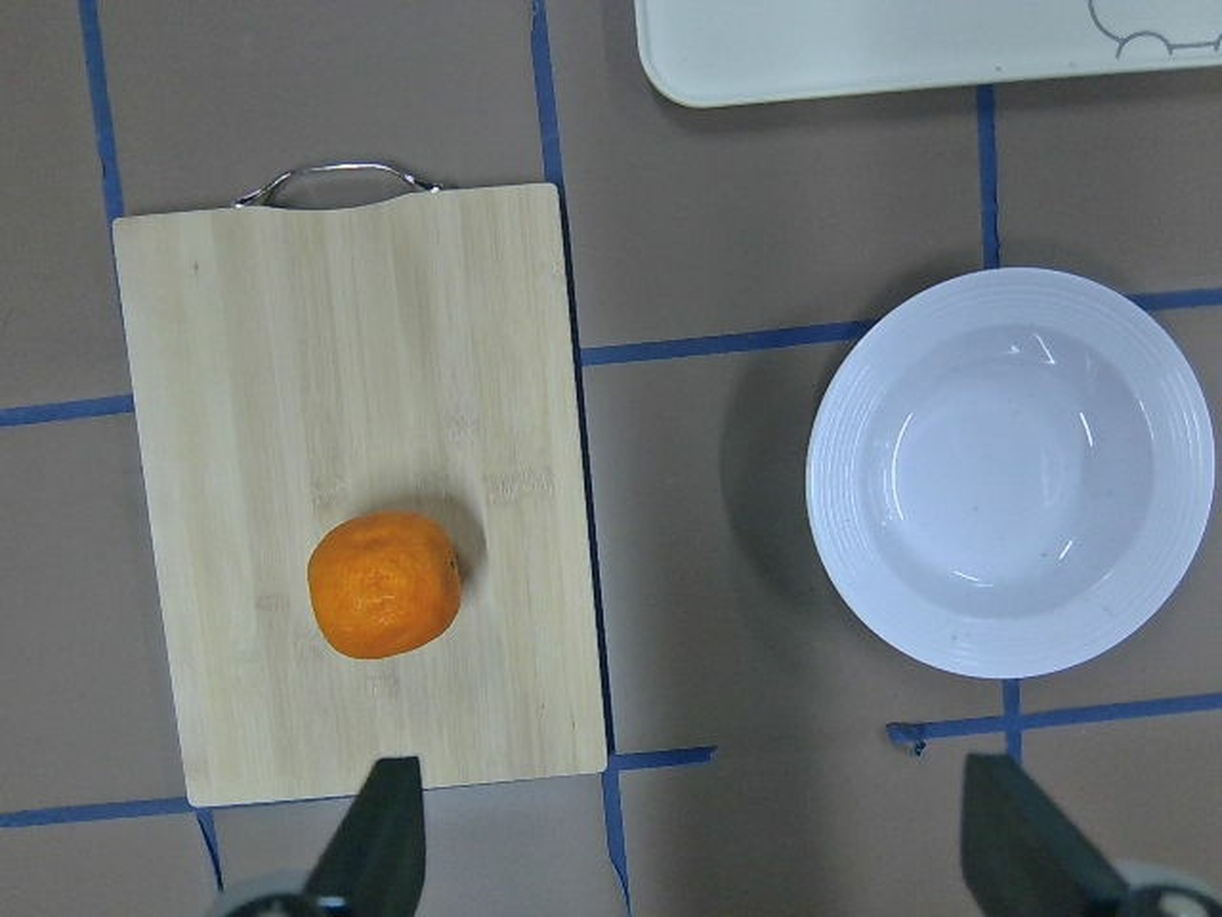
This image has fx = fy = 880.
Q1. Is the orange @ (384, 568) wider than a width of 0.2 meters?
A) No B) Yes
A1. A

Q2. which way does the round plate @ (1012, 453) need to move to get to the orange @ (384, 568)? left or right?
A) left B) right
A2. A

